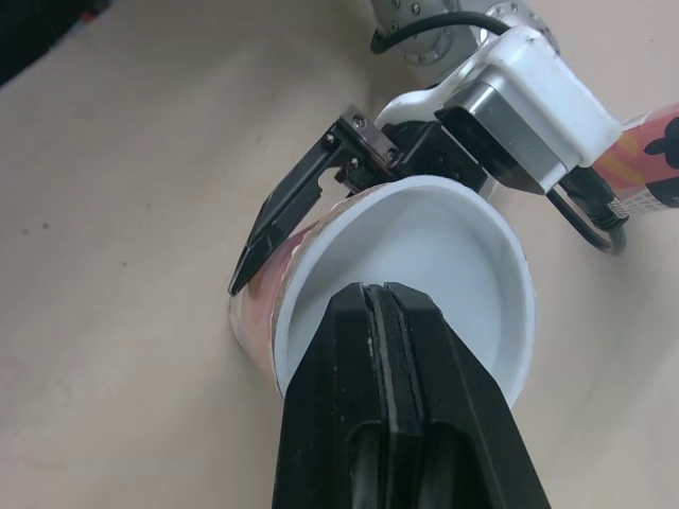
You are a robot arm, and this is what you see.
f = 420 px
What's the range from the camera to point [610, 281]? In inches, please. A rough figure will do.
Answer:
12 in
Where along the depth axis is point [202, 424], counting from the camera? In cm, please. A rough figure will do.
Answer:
21 cm
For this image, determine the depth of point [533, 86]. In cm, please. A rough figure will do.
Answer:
11 cm
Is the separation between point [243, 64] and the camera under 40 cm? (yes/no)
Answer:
yes
